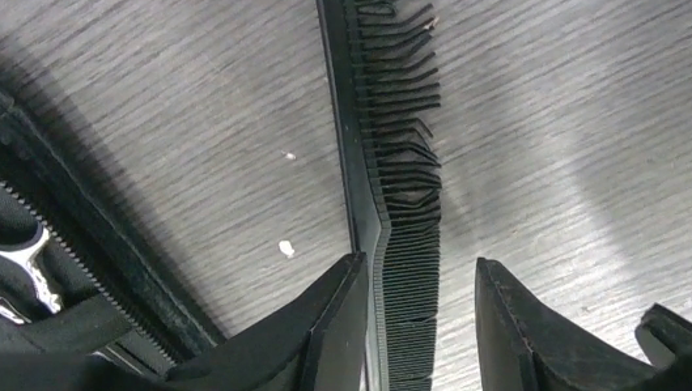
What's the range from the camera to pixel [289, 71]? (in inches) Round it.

Roughly 5 inches from the viewpoint.

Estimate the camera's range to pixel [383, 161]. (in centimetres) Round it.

14 centimetres from the camera.

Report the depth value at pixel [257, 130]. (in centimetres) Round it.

Roughly 14 centimetres from the viewpoint.

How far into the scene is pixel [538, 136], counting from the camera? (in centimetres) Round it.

Roughly 14 centimetres from the viewpoint.

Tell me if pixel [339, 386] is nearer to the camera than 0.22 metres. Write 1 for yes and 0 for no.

1

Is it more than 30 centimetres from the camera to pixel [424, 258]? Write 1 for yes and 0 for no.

0

